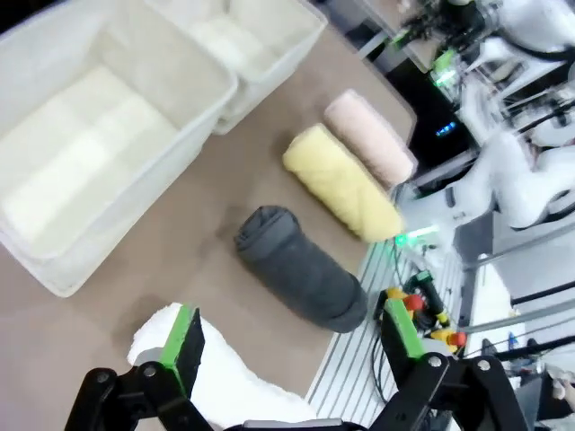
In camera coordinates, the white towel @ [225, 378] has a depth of 11.2 inches.
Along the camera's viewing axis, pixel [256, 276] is 16.7 inches out.
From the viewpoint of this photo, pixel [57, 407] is 9.2 inches away.
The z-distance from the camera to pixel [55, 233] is 11.6 inches.
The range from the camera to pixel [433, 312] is 31.6 inches.
